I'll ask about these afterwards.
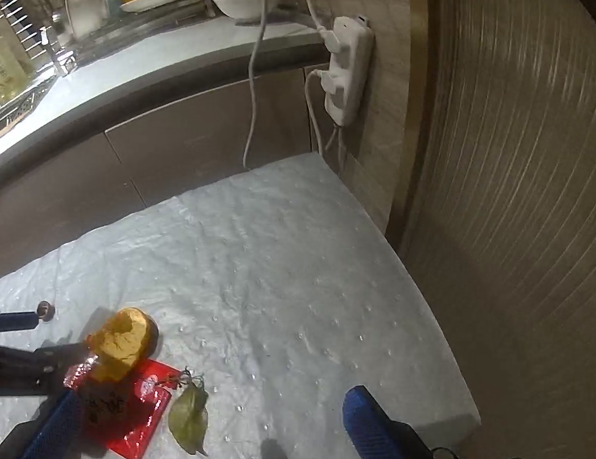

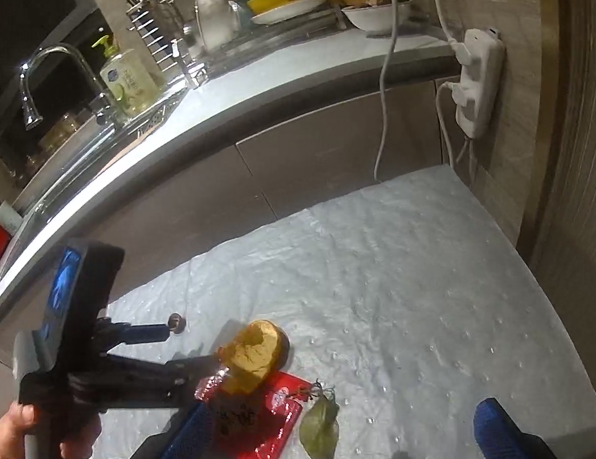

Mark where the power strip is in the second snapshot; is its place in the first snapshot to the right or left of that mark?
Left
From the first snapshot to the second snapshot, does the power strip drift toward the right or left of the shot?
Right
